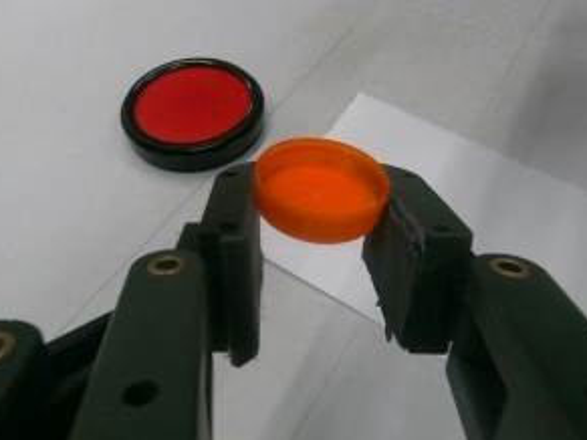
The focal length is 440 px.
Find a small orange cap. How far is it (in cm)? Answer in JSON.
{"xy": [321, 186], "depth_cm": 8.4}
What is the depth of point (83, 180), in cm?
20.2
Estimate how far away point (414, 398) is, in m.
0.15
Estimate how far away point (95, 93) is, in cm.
23.4
